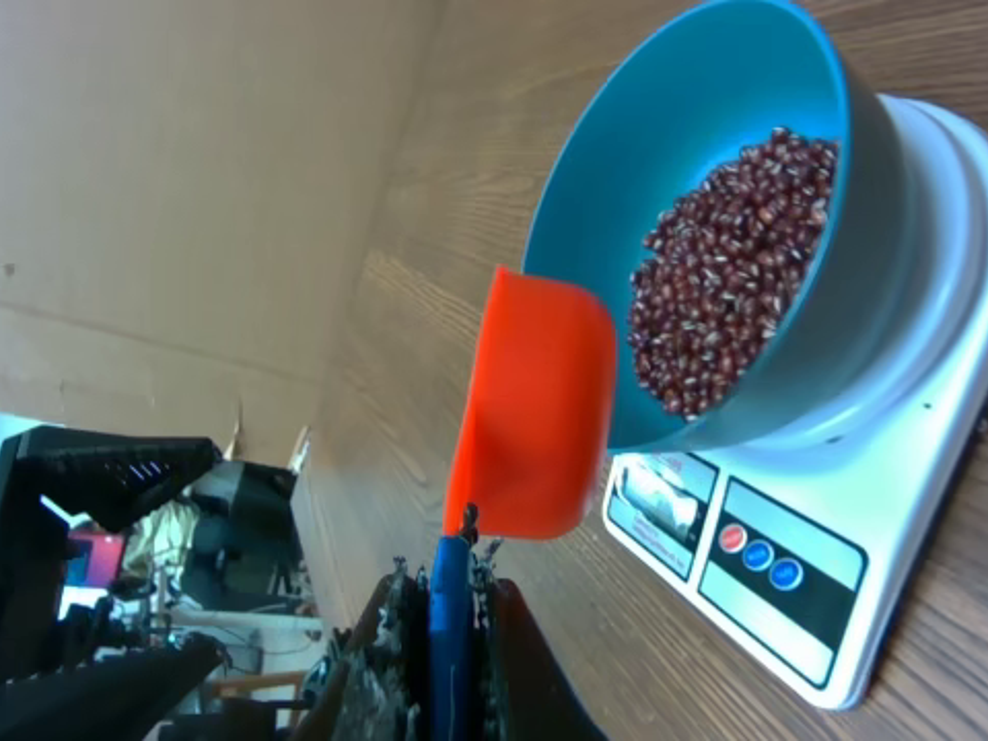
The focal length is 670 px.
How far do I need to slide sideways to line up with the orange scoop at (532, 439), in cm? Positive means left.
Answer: -1.3
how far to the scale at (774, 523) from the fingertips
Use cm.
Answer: 20.6
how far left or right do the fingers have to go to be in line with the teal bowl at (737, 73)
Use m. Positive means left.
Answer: -0.103
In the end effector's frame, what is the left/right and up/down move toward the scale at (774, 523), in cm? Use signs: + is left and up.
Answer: -11.9, -9.3
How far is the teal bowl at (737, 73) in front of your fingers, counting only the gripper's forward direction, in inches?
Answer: 8.4
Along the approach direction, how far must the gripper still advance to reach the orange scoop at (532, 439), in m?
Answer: 0.048
